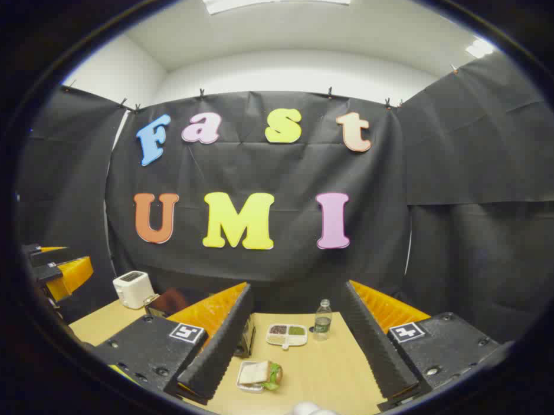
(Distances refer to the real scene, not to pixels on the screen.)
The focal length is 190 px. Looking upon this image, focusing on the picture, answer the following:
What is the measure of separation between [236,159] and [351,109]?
2.384ft

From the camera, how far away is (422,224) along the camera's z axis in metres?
0.710

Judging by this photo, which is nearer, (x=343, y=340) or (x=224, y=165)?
(x=343, y=340)

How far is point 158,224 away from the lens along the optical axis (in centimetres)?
86.1

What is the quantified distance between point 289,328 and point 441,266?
713 millimetres

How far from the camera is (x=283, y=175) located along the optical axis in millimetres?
900

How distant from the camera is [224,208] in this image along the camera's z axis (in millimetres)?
887

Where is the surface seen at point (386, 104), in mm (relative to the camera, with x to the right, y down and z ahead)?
(692, -771, 906)

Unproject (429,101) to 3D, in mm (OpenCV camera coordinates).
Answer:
(750, -626, 562)

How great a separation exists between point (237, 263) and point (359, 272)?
1.986 ft

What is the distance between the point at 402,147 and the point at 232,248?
110.2 centimetres

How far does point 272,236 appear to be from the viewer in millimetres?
870

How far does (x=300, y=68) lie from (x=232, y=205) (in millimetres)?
1177

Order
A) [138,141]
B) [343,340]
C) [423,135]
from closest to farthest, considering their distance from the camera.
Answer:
[343,340] → [423,135] → [138,141]

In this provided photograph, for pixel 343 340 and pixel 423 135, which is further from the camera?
pixel 423 135

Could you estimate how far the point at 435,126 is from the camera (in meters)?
0.571

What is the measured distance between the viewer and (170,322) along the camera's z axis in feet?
0.232

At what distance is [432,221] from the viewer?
2.120ft

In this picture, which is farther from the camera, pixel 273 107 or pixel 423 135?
pixel 273 107

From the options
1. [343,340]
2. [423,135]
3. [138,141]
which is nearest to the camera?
[343,340]

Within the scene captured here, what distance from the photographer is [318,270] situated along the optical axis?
847mm

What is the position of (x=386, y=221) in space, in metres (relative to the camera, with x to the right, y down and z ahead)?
(0.547, 0.077, 0.836)

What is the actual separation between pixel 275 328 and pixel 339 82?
1612 mm
